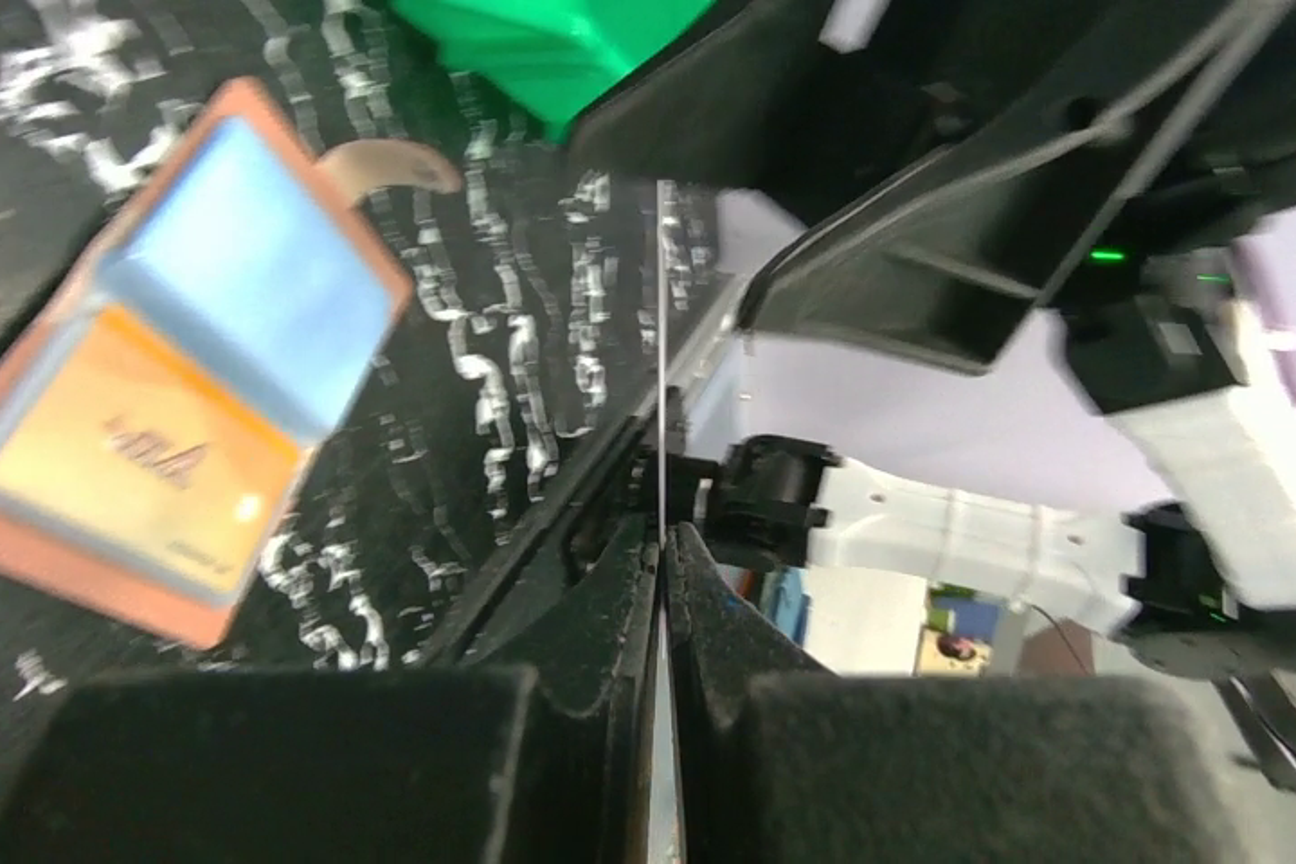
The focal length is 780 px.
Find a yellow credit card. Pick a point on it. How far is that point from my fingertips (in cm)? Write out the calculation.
Where the fingertips would meet: at (659, 532), depth ~ 14.9 cm
Yellow credit card: at (143, 459), depth ~ 22.4 cm
Ahead = object depth - fingertip depth = 22.4 - 14.9 = 7.5 cm
Right of the fingertips ~ -15.1 cm
Down from the fingertips ~ -1.2 cm
Total distance = sqrt(ahead**2 + right**2 + down**2) = sqrt(7.5**2 + (-15.1)**2 + (-1.2)**2) = 16.9 cm
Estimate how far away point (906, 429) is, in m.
0.822
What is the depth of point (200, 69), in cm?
23.8
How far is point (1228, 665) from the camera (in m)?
0.431
